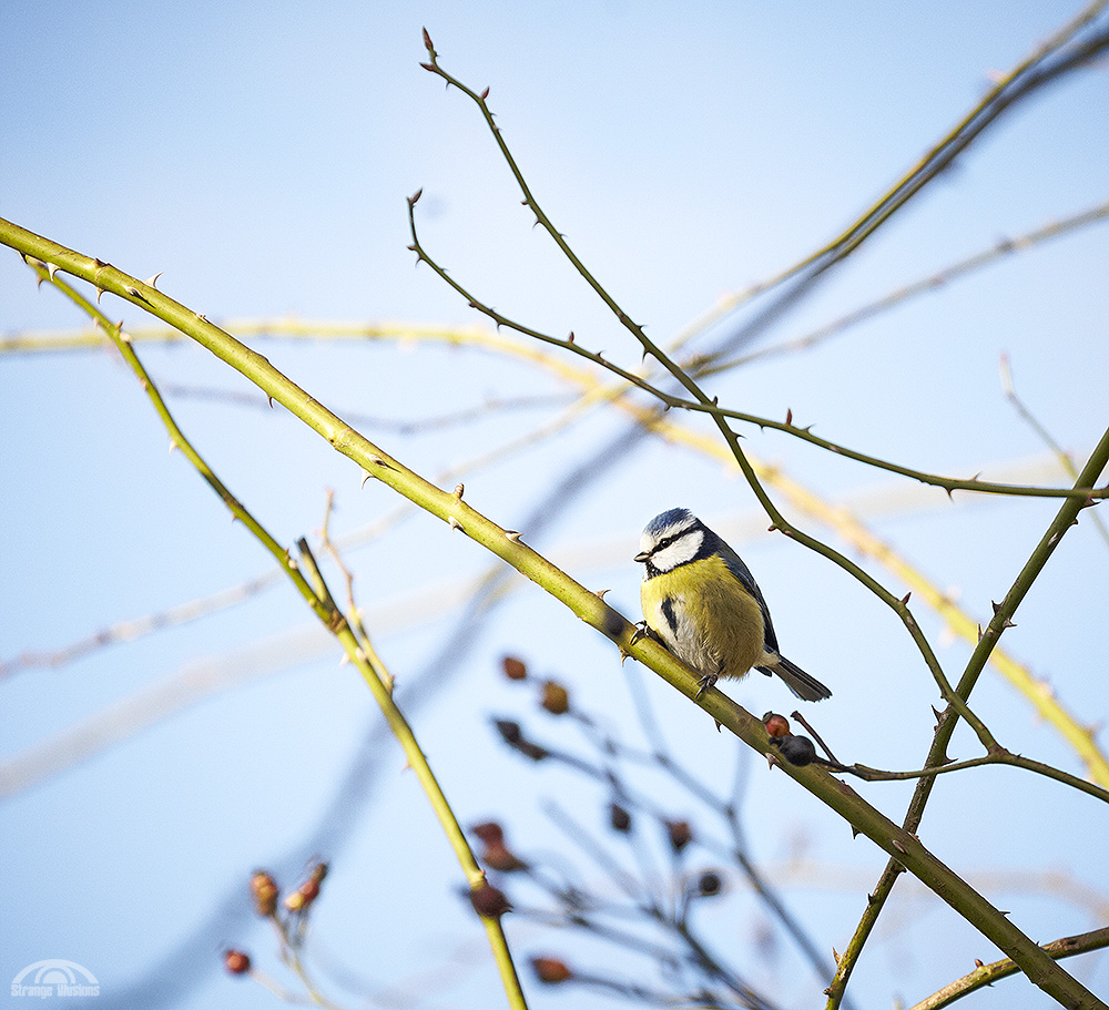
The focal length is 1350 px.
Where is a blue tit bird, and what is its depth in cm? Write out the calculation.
Location: (711, 606)
Edges: (647, 524), (806, 700)
Size in pixels = sqrt((806 - 647)^2 + (700 - 524)^2) = 237 px
Real size: about 10.3 cm
Distance from the camera = focal length * real size / size in pixels = 1350 * 10.3 / 237 = 58.7 cm
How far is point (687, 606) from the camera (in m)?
0.574
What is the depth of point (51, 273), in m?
0.395
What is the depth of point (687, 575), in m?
0.587
